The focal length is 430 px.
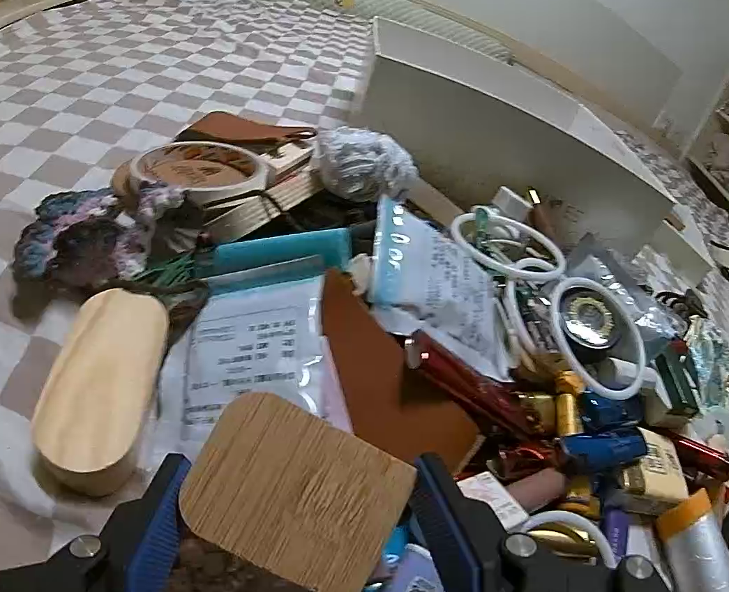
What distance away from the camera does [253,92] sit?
0.45m

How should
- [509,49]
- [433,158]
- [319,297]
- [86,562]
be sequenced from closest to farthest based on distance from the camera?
[86,562] < [319,297] < [433,158] < [509,49]

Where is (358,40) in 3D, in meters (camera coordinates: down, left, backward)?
(-0.546, -0.009, -0.800)

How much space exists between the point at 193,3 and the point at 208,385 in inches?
35.66

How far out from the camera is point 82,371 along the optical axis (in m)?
0.13

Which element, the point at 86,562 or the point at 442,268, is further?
the point at 442,268

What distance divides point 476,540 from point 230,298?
0.449ft

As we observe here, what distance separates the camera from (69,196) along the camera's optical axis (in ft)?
0.65

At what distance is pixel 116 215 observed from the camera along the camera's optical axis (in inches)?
8.14

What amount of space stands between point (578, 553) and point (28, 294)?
11.93 inches

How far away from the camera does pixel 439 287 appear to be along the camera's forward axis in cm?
20.0

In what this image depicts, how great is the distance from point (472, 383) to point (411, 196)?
17.3 cm

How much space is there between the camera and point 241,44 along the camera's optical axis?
54.9 centimetres

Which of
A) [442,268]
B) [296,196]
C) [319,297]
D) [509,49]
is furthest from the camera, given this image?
[509,49]

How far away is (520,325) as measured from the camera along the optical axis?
23.3cm

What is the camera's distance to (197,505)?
0.287ft

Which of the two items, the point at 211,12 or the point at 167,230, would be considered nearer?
the point at 167,230

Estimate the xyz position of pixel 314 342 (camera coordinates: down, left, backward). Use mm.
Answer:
(17, 18, -156)

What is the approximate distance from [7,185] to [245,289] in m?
0.20

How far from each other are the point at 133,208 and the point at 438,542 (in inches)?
9.22

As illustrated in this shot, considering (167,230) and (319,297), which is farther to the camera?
(167,230)

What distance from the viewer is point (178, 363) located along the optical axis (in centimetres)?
15.7

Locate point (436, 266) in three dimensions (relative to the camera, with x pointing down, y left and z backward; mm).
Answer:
(-14, -35, -204)
